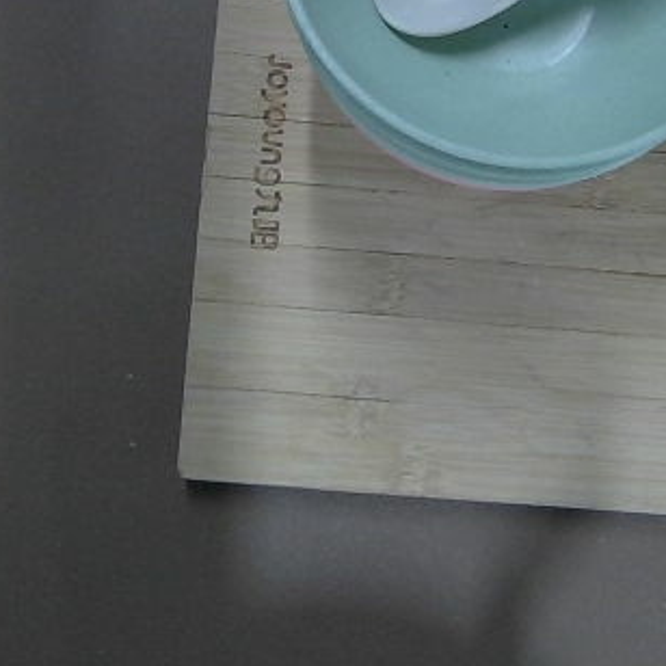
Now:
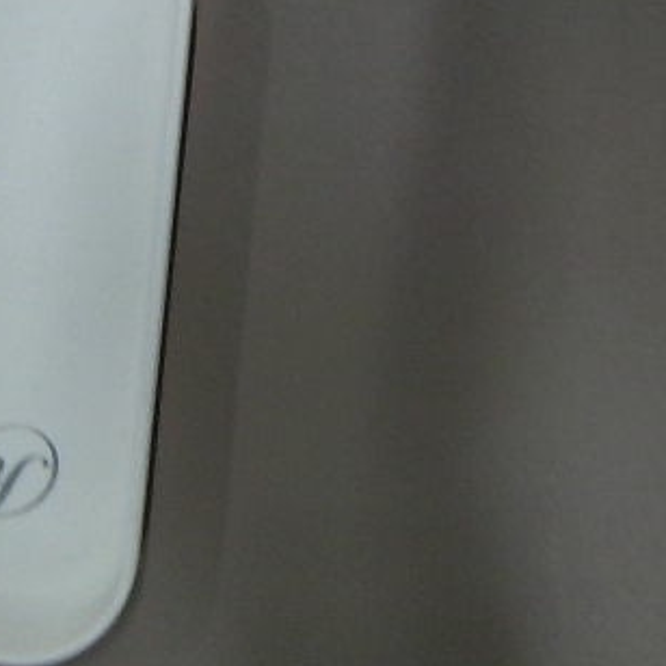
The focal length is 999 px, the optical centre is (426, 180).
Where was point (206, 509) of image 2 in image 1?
out of view
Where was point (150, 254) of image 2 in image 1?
out of view
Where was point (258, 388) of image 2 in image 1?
out of view
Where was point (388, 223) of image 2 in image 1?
out of view
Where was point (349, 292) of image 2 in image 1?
out of view
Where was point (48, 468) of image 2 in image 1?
out of view
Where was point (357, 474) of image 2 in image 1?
out of view
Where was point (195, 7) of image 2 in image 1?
out of view
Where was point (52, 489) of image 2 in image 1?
out of view
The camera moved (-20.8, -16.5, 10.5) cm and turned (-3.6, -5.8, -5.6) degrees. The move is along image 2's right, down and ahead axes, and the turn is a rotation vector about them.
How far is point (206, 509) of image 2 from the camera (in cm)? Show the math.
Same point in image 1: out of view, so can't triangulate
Depth by eye ≈ 29.6 cm
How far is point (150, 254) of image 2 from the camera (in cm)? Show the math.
Same point in image 1: out of view, so can't triangulate
Depth by eye ≈ 29.4 cm
